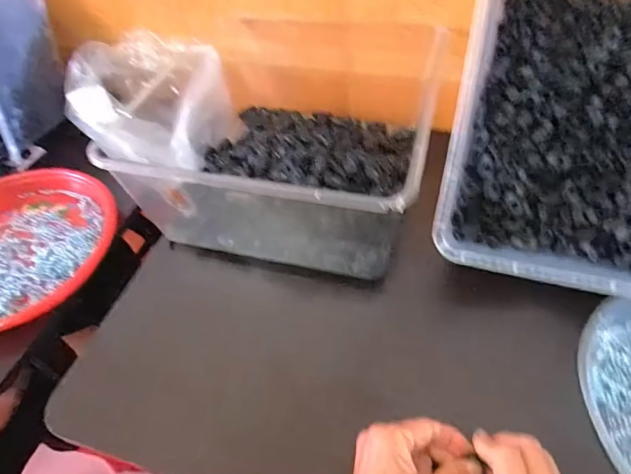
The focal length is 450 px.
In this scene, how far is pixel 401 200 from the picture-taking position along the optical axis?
1.129 feet

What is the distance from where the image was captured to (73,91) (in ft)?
2.005

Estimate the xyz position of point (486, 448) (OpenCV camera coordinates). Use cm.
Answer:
(11.6, 14.3, 30.3)

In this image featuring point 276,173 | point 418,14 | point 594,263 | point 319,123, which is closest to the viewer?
point 594,263

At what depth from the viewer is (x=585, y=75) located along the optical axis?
0.426 m

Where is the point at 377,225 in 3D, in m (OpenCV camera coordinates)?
(0.064, -0.011, 0.454)

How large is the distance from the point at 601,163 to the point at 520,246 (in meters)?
0.105

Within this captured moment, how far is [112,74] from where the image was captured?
680mm

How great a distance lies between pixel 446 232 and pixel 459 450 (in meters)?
0.178

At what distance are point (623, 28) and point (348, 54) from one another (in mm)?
301

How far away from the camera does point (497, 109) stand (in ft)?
1.404

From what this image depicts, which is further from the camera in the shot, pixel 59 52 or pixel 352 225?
pixel 59 52

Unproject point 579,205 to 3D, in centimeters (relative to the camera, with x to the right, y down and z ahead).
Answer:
(24.2, -2.8, 41.0)

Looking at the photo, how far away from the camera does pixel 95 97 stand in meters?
0.620

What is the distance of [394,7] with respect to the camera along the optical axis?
535 mm

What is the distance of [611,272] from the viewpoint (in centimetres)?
39.1

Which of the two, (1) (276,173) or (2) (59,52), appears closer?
(1) (276,173)

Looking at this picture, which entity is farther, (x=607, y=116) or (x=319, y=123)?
(x=319, y=123)

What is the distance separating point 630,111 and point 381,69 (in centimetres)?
28.9

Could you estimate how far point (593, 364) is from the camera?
0.386 meters

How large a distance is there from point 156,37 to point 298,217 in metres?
0.387

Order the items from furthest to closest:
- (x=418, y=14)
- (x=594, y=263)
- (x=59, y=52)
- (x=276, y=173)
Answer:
(x=59, y=52)
(x=418, y=14)
(x=276, y=173)
(x=594, y=263)

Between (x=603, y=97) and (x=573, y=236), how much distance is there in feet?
0.434
